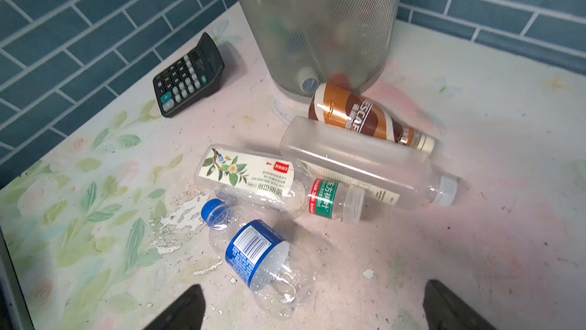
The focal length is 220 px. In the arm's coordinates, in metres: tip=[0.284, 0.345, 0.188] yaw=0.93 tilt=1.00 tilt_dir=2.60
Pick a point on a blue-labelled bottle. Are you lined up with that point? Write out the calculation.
Blue-labelled bottle: at (260, 253)
Spot straight below the gripper: (334, 301)
Error right in the image ≈ -0.067 m
Error up in the image ≈ 0.038 m
Image right, in the arm's axes = (cos(yaw), sin(yaw)) = (cos(0.93), sin(0.93)) = (0.598, 0.802)
Image up, in the arm's axes = (-sin(yaw), cos(yaw)) = (-0.802, 0.598)
Move = error right × image right + error up × image up = -0.067 × (0.598, 0.802) + 0.038 × (-0.802, 0.598) = (-0.071, -0.031) m
Target = tip + move = (0.284, 0.345) + (-0.071, -0.031) = (0.213, 0.314) m
Distance to move = √((-0.071)² + (-0.031)²) = 0.077 m
Lined up (within 0.02 m)? 0.077 ≥ 0.02, so no
